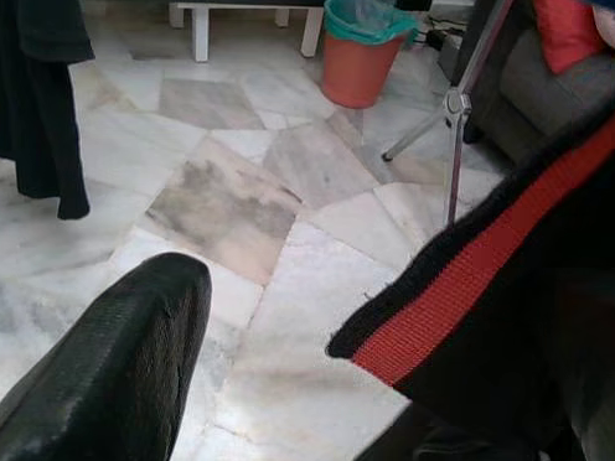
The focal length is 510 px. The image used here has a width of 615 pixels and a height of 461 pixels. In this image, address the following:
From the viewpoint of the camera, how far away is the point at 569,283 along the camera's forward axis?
8.1cm

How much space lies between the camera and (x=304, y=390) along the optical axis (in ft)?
2.801

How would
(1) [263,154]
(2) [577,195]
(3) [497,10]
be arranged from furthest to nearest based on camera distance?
1. (1) [263,154]
2. (3) [497,10]
3. (2) [577,195]

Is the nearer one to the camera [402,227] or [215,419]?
[215,419]

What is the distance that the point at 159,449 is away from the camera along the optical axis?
74 mm

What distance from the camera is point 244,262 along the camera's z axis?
1026 mm

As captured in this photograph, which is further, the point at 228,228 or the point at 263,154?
the point at 263,154

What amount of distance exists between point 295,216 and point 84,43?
58.8 cm

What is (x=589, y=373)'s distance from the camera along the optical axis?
75 mm

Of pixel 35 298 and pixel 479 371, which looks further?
pixel 35 298

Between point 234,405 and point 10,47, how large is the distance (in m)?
0.622

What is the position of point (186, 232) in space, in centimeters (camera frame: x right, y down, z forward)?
(-24.9, 0.4, 105.5)

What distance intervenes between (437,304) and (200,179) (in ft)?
3.724

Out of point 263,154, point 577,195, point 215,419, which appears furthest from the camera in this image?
point 263,154

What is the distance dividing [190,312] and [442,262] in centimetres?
4.6

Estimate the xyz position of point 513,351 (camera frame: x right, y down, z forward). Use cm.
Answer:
(4.1, 2.4, 9.6)

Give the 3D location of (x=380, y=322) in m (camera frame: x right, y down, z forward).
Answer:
(0.014, 0.017, 0.092)

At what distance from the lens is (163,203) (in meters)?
1.106

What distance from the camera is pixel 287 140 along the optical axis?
1.358 m

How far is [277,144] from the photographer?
4.382 feet

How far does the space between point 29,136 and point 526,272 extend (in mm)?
880

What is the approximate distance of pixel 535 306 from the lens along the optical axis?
0.289ft
